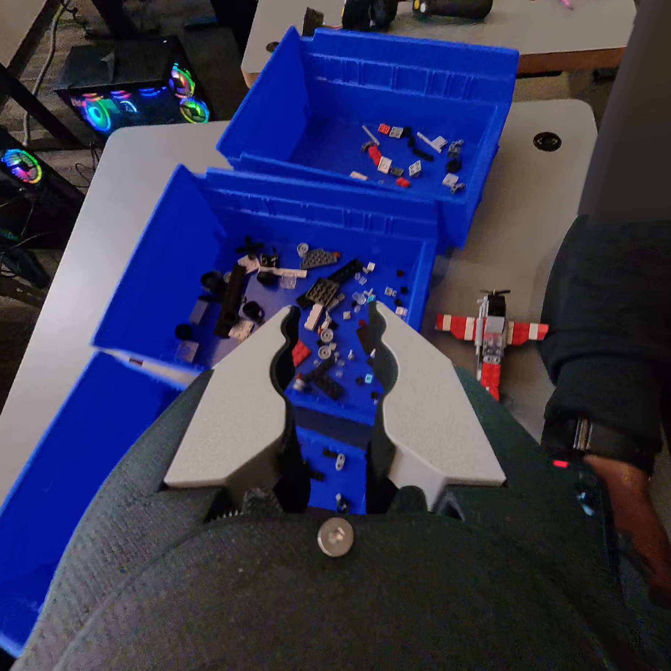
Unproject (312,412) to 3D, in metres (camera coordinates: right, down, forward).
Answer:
(-0.024, 0.079, 0.301)

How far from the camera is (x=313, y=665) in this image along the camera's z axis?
37mm

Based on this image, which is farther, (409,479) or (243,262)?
(243,262)

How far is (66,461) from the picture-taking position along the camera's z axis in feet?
0.874

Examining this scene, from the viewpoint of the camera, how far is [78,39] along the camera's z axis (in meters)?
2.140

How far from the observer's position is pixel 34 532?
257 millimetres

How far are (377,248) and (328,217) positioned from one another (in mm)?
68

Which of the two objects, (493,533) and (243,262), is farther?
(243,262)

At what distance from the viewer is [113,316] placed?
0.283m

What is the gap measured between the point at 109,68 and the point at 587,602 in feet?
5.724

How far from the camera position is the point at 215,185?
0.331m

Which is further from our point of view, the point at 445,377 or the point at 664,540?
the point at 664,540

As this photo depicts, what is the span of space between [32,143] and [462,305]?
108.19 inches

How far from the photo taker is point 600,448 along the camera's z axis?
22.6 centimetres

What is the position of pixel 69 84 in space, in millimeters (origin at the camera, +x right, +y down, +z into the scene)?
(-1015, -959, 1128)

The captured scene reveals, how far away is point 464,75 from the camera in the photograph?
1.159 feet

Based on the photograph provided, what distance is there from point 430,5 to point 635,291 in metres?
0.682

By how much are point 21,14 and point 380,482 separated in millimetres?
3747

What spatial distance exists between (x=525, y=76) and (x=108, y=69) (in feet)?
4.716

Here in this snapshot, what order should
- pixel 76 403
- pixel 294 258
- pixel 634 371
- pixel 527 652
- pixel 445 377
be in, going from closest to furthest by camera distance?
pixel 527 652
pixel 445 377
pixel 634 371
pixel 76 403
pixel 294 258

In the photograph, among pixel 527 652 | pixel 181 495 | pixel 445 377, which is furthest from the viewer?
pixel 445 377

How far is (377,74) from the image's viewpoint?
38.8 centimetres

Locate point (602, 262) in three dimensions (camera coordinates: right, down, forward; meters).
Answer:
(0.247, -0.068, 0.273)
